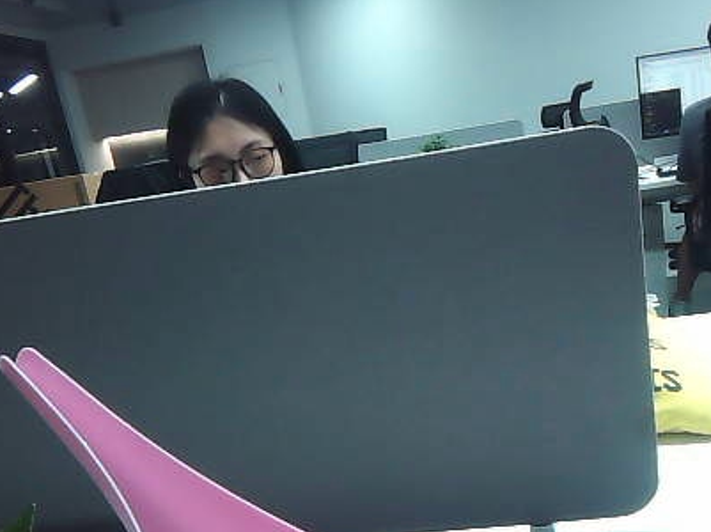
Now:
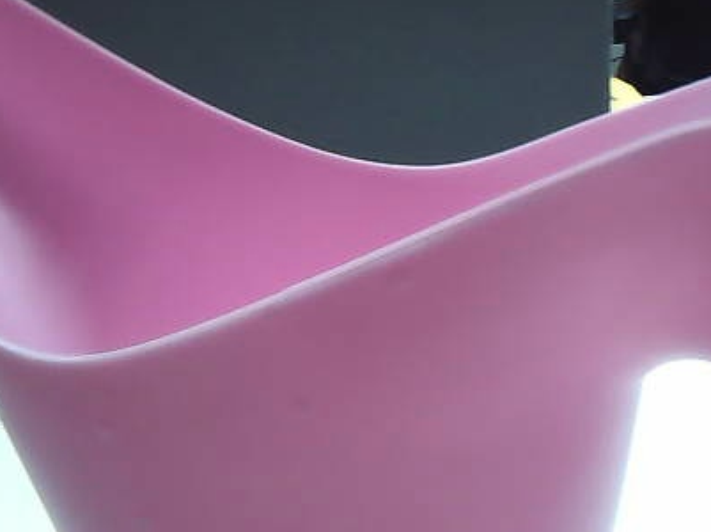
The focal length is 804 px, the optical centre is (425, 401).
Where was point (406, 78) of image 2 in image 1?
[482, 383]
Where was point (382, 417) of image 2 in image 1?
out of view
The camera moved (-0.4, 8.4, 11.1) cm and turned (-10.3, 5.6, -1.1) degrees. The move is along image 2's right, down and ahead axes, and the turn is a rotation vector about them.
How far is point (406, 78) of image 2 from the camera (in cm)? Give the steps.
Match in image 1: (482, 383)
Lens distortion: small
Without the rotation = (482, 383) rotated by (10.3, -5.6, 1.1) degrees = (405, 237)
Parallax in y = 237 - 78 = 159 px
Pixels from centre = 237 - 401 = -164 px
Depth = (focal length × move down - pixels from centre × move ahead) / parallax = (804 × 8.4 - (-164) × 11.1) / 159 = (6753.6 - (-1820.4)) / 159 = 8574 / 159 = 53.9 cm
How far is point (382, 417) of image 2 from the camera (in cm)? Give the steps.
Match in image 1: out of view, so can't triangulate
Depth ≈ 12.4 cm
